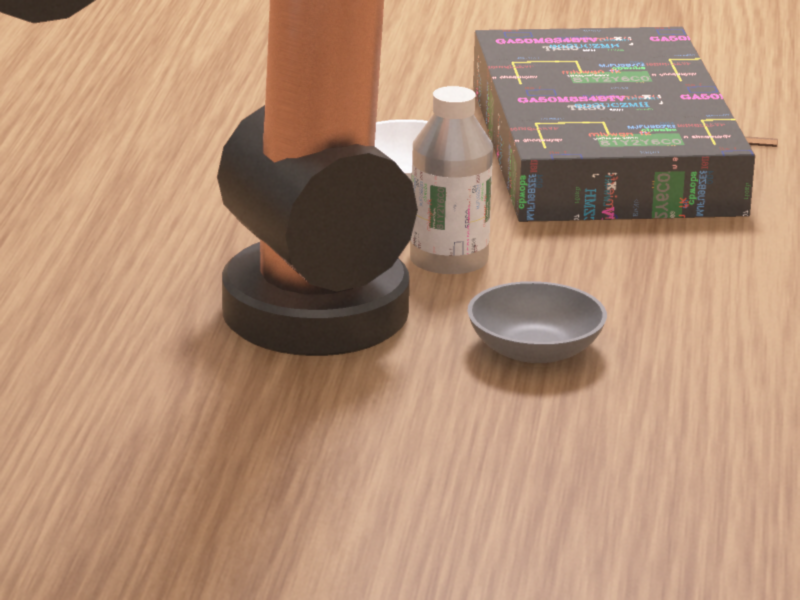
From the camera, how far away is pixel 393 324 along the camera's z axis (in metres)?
1.753

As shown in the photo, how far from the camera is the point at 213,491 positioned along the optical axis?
1.573 m

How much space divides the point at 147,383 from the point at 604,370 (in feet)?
1.006

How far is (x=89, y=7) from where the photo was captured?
233.9 centimetres

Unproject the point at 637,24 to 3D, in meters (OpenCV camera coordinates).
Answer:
(0.216, -0.250, 2.327)

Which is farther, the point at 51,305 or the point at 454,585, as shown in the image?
the point at 51,305

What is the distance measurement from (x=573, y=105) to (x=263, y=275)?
0.364 m

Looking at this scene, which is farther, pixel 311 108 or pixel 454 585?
pixel 311 108

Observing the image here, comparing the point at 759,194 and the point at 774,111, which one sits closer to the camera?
the point at 759,194

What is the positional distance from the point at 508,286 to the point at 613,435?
0.174 m

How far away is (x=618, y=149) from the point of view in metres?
1.934

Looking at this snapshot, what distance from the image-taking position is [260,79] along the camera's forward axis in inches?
86.14

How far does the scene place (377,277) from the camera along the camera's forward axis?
1.767 metres

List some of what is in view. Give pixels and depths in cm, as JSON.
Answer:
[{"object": "bottle", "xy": [452, 187], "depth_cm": 182.3}, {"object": "bowl", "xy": [536, 320], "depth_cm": 177.6}]

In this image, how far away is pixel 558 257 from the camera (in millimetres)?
1883

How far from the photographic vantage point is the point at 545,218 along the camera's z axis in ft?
6.356

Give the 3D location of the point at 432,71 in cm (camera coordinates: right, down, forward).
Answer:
(2.8, -19.7, 221.3)

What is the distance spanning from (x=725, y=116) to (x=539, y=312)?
0.309m
